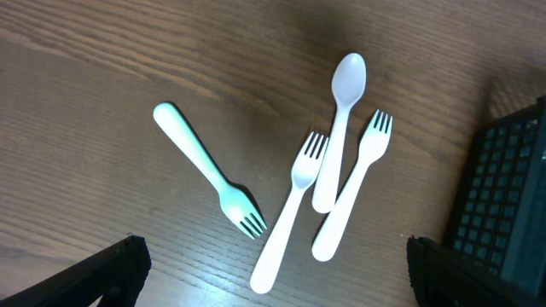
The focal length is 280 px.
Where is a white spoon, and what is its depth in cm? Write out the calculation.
Position in the image: (350, 75)
Edge pixels: (326, 213), (353, 53)
Span in the image = sqrt((353 - 326)**2 + (213 - 53)**2) = 162 px
True span ~ 15.8 cm
Distance = focal length * true span / span in the image = 280 * 15.8 / 162 = 27.3 cm
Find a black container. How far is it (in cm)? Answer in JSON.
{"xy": [496, 233], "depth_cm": 21.2}
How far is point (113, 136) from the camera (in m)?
0.269
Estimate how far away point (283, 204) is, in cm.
27.0
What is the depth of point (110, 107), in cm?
27.1
